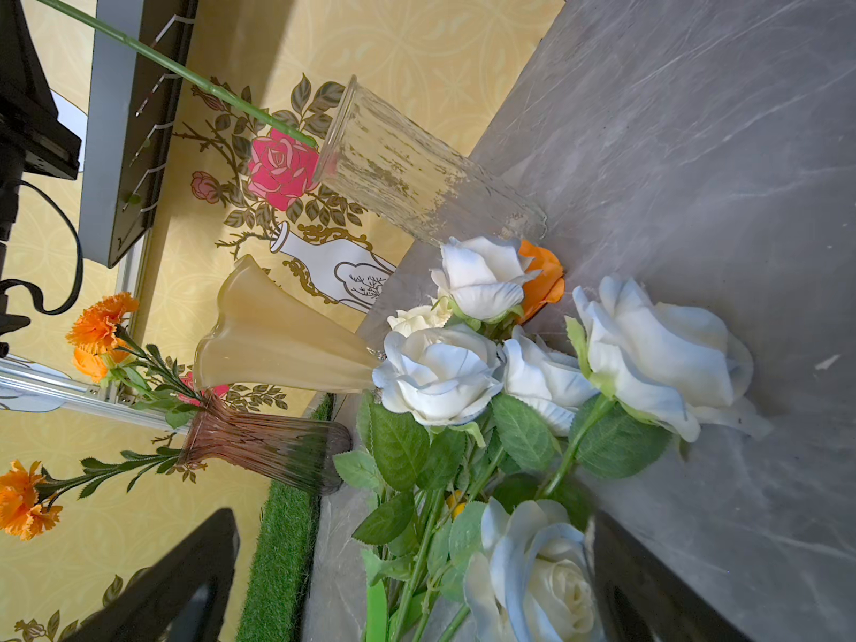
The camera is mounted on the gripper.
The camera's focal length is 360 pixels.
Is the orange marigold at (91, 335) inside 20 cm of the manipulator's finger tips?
no
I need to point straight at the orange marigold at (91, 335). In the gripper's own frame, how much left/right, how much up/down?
33.1 cm to the left / 9.2 cm down
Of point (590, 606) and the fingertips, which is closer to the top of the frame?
the fingertips
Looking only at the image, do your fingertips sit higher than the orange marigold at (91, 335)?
no
